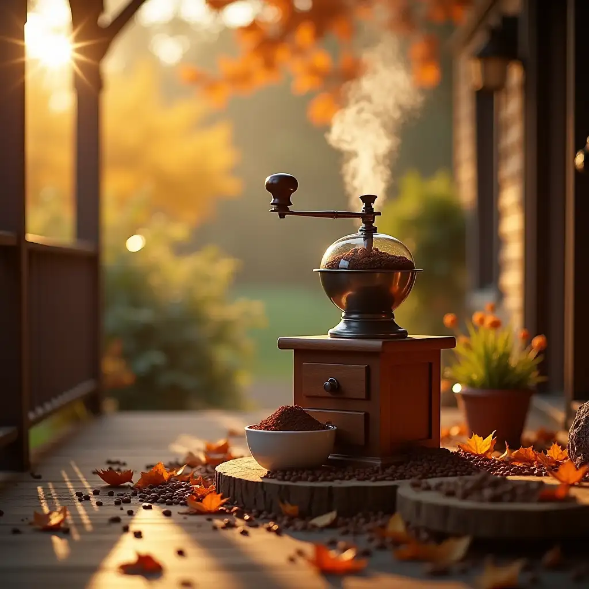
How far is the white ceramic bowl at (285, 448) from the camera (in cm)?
291.2
